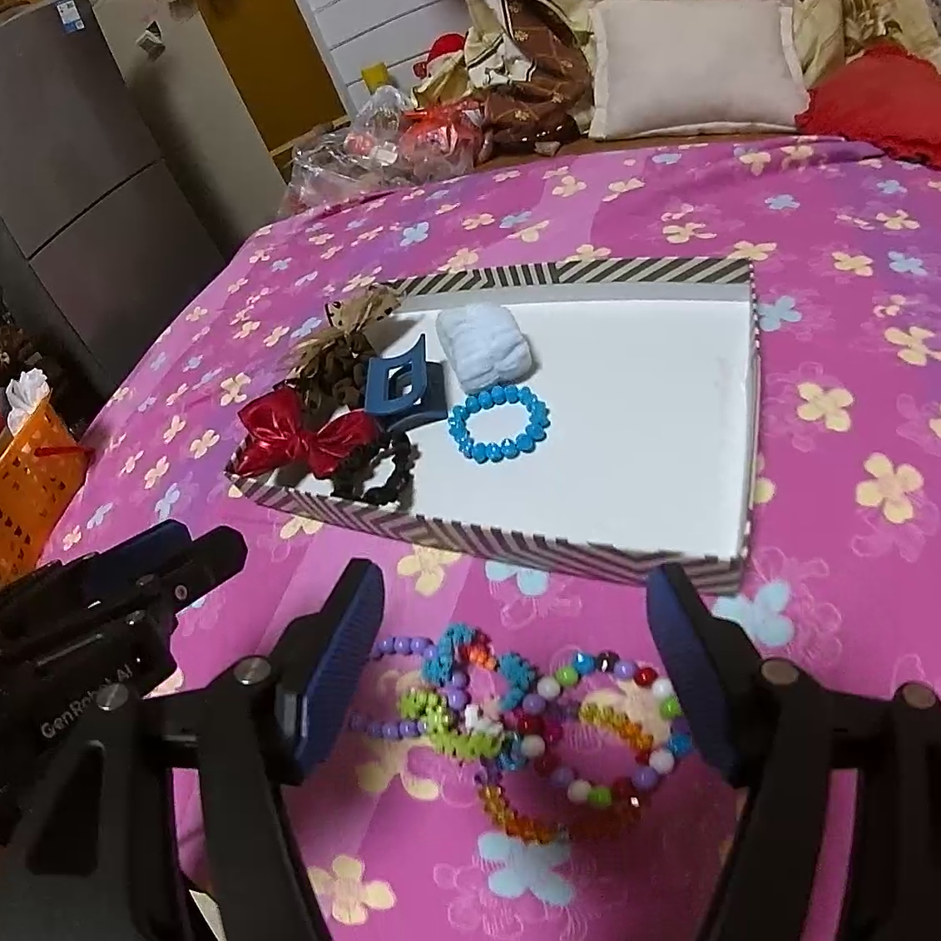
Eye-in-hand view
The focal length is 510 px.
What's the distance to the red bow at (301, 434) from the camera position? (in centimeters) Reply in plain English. From where the picture was taken, the red bow at (301, 434) is about 33.4 centimeters away.
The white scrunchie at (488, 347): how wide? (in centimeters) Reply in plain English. The width across the white scrunchie at (488, 347) works out to 5.4 centimeters.
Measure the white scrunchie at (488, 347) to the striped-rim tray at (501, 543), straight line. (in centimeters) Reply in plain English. The white scrunchie at (488, 347) and the striped-rim tray at (501, 543) are 14.4 centimeters apart.
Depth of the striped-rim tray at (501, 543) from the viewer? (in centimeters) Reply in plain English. The striped-rim tray at (501, 543) appears at a camera distance of 22.9 centimeters.
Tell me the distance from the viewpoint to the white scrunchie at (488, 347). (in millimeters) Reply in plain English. Relative to the camera, the white scrunchie at (488, 347) sits at a depth of 325 millimeters.
